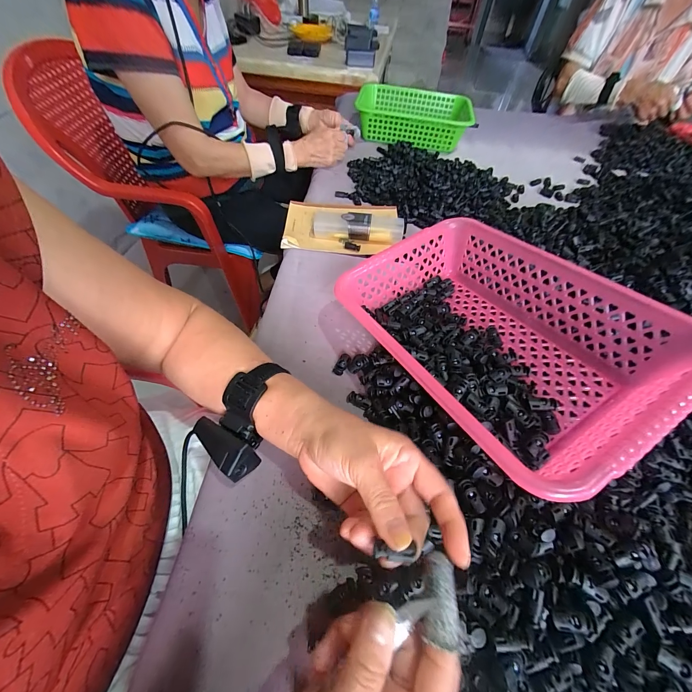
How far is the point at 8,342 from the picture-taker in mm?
175

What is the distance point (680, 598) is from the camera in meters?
0.218

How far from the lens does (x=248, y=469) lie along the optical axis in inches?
10.65

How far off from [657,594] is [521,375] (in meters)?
0.187

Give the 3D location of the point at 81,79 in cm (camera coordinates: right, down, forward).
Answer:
(-57.4, -57.8, 64.4)

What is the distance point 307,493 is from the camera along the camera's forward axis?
28.8 centimetres

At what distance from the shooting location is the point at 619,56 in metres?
0.889

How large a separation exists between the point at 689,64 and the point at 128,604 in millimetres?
1744

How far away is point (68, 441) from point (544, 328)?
1.481 ft

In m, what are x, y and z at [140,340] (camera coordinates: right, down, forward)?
(-0.185, -0.005, 0.267)

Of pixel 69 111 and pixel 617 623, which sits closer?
pixel 617 623

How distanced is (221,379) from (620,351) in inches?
15.60

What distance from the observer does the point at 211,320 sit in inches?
12.98

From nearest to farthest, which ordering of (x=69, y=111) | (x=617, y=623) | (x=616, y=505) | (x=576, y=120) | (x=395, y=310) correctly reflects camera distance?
(x=617, y=623) < (x=616, y=505) < (x=395, y=310) < (x=69, y=111) < (x=576, y=120)

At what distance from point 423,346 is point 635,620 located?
0.863 ft

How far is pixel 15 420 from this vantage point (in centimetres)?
16.4

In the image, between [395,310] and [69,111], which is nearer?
[395,310]

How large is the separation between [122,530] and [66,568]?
2.99 inches

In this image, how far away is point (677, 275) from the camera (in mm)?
343

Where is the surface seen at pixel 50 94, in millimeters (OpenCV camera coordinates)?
(-629, -535, 630)

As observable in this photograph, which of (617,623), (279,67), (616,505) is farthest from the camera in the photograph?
(279,67)

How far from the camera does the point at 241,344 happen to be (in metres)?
0.310

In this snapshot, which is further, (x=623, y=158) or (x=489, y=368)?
(x=623, y=158)
